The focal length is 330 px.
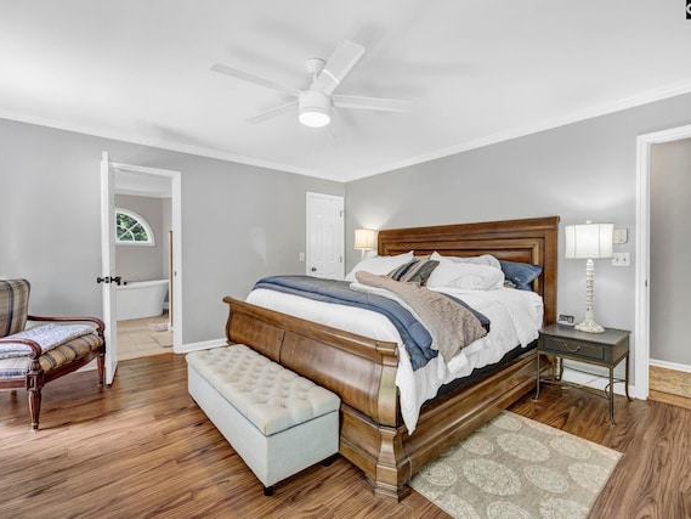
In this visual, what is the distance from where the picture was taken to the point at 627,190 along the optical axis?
2.83 metres

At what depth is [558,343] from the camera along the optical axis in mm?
2660

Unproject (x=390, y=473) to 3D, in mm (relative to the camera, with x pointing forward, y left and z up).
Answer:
(1620, -217, -1049)

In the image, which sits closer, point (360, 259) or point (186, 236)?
point (186, 236)

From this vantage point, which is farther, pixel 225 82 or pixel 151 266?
pixel 151 266

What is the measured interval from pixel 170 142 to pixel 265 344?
2.74m

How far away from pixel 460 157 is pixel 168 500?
4.02m

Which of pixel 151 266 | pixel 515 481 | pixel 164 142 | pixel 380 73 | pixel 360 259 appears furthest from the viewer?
pixel 151 266

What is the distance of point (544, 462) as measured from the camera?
1939 mm

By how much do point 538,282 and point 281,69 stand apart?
2.97m

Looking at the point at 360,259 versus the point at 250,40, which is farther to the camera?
the point at 360,259

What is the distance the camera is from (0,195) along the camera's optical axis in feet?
9.47

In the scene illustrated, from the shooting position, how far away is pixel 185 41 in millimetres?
1986

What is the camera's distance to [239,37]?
1.95 metres

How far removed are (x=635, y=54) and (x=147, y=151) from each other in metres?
4.38

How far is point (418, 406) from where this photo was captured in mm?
1659

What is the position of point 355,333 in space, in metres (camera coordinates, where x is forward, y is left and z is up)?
(1.88, -0.05, -0.42)

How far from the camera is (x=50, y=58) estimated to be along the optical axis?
212 centimetres

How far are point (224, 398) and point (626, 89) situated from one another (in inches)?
146

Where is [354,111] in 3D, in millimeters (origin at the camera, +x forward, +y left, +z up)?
(3009, -71, 1354)

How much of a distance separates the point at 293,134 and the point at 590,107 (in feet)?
9.13

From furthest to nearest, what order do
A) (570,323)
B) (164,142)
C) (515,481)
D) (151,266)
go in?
1. (151,266)
2. (164,142)
3. (570,323)
4. (515,481)

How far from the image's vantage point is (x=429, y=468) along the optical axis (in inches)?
73.1
